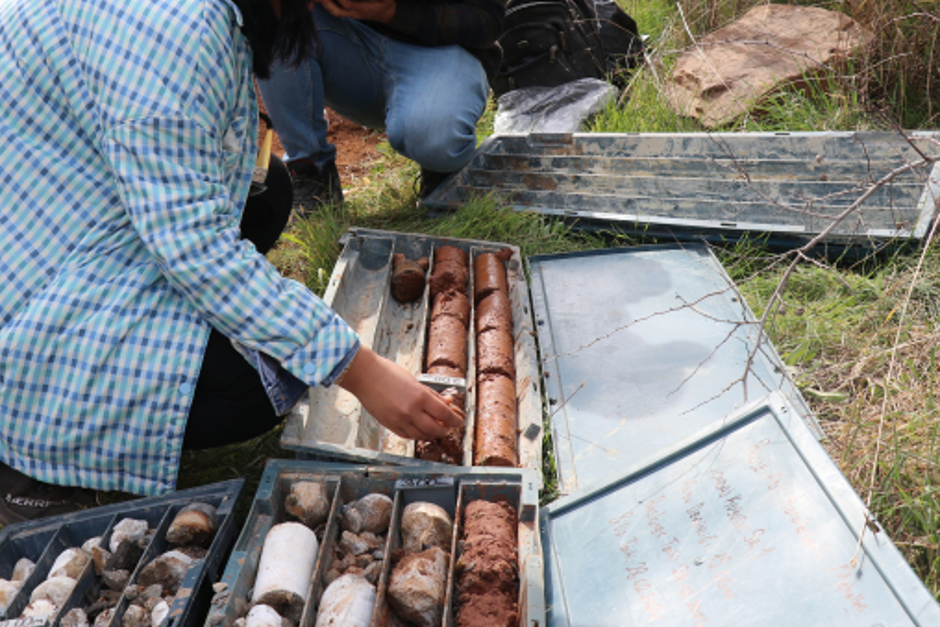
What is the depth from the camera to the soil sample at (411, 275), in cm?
269.5
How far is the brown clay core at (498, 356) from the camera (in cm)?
228.7
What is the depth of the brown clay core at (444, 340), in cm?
234.9
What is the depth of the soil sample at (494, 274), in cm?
265.4
